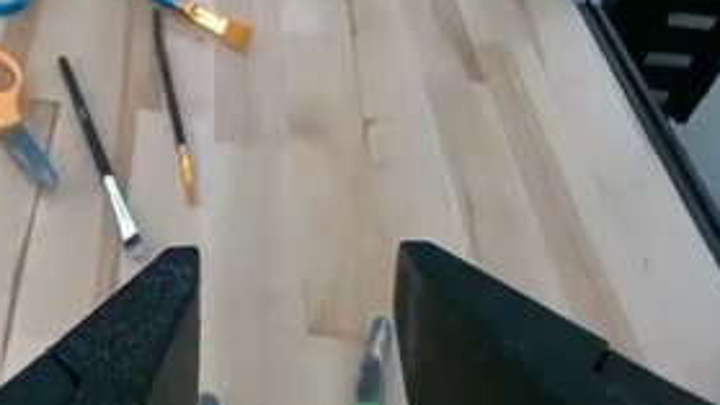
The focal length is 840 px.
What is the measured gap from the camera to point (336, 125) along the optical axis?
49.4cm

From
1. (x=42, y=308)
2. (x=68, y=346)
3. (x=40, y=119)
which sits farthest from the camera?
(x=40, y=119)

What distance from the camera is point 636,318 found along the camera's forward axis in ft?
1.470

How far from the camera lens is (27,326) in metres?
0.352

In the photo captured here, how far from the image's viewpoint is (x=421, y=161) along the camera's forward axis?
1.609 ft

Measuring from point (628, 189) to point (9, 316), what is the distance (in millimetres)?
353

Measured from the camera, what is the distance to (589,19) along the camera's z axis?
0.643 metres

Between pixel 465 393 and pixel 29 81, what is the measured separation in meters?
0.427

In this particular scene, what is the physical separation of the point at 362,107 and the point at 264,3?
0.114 meters

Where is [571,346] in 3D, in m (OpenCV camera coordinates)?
(0.018, 0.013, 0.080)

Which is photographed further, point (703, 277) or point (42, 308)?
point (703, 277)

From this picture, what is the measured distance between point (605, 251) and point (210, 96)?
0.233m

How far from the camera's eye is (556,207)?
490mm

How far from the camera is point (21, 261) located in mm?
372

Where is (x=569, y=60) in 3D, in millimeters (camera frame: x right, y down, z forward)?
(140, -99, 598)

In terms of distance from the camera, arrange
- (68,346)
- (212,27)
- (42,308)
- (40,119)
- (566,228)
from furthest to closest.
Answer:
(212,27), (566,228), (40,119), (42,308), (68,346)

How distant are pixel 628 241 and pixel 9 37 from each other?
0.375m

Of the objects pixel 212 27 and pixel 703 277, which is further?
pixel 212 27

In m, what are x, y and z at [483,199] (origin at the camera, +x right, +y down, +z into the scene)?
(0.066, -0.002, 0.481)

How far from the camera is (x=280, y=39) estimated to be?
1.763 feet

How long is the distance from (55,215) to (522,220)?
249 mm

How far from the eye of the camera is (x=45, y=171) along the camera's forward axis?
1.331 feet

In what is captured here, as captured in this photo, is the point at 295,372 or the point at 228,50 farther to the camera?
the point at 228,50
